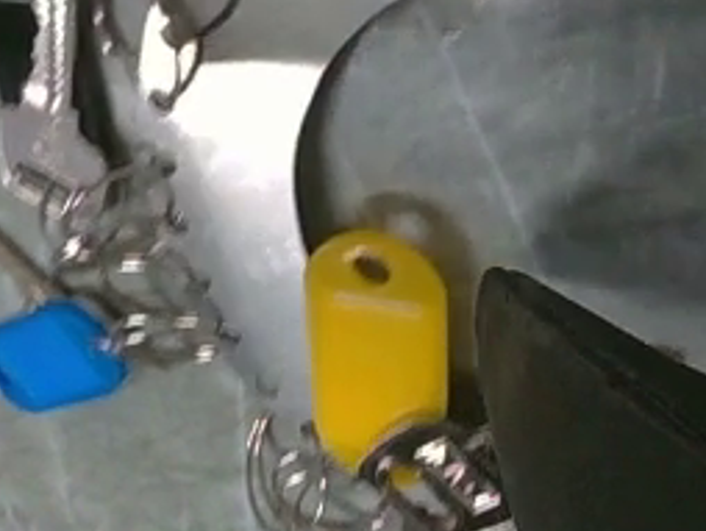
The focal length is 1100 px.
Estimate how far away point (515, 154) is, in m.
0.148
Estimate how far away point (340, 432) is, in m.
0.180
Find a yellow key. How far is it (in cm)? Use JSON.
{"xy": [379, 304], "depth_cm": 16.3}
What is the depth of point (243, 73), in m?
0.165
